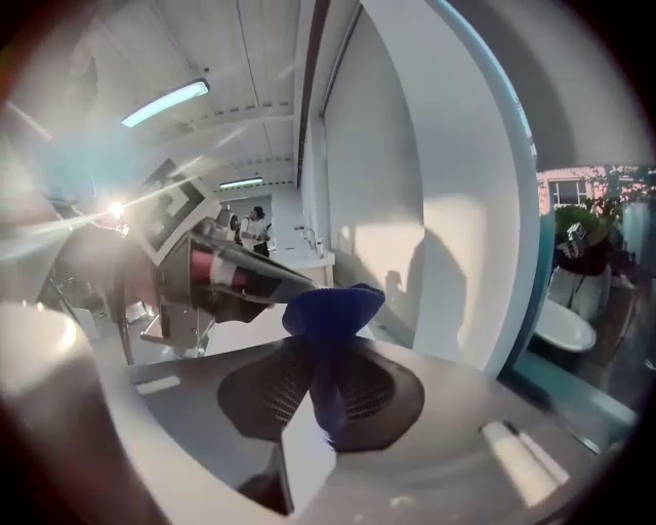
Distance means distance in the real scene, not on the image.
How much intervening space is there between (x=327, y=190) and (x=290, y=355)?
1740mm

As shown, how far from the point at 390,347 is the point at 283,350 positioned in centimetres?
6.1

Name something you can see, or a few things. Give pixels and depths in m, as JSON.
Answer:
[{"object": "blue cloth", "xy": [333, 305], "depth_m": 0.097}]

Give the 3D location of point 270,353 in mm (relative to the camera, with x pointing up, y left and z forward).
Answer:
(-48, 31, 70)

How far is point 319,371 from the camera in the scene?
95 millimetres

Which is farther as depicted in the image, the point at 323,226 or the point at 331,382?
the point at 323,226

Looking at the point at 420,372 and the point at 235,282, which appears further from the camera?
the point at 235,282

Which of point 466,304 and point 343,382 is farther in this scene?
point 466,304

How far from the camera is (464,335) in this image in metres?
0.23

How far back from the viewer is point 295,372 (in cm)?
8.0

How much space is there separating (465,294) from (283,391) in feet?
1.10

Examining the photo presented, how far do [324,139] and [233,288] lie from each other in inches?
75.62

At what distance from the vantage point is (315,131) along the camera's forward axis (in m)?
1.44

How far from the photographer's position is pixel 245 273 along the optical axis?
0.12 m

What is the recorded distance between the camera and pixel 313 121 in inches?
55.02

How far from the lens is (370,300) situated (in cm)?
9.8

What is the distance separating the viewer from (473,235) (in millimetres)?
216

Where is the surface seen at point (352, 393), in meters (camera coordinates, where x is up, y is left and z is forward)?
(-0.083, -0.014, 0.079)
